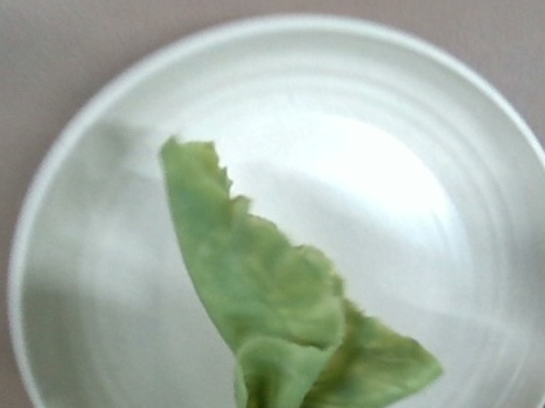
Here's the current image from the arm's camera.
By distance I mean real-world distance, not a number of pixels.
Q1. Point (264, 200) and point (407, 183): distance? Use a full sentence.
A1. Going straight from point (264, 200) to point (407, 183) covers 5.2 centimeters.

Q2. Say how far point (189, 11) is from point (157, 295). Use a full sentence.
A2. distance from point (189, 11) to point (157, 295) is roughly 9.9 centimeters

Q3. Which lies at a shorter distance from the camera: point (189, 11) or point (272, 286)? Use a full sentence.
A3. From the camera's viewpoint, the closer of point (189, 11) and point (272, 286) is point (272, 286).

Q4. If you stretched a string from point (515, 253) straight to point (40, 213), how long would it be? Use a full sentence.
A4. The distance of point (515, 253) from point (40, 213) is about 16.4 centimeters.

Q5. Does point (40, 213) fall at a range of less than 40 centimeters from the camera? Return a boolean.
A5. True

Q6. distance camera point (264, 200)
Use a full sentence.
A6. The depth of point (264, 200) is 21.4 centimeters.

Q7. Depth estimate for point (407, 183), please. Use a full sentence.
A7. The camera is separated from point (407, 183) by 21.4 centimeters.

